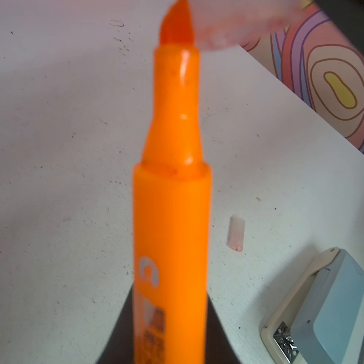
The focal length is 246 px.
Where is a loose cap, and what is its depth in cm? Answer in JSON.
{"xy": [236, 233], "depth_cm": 31.5}
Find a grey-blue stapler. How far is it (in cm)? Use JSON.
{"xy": [322, 310], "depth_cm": 22.8}
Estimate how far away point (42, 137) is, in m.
0.303
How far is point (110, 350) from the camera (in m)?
0.064
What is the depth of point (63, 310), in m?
0.217
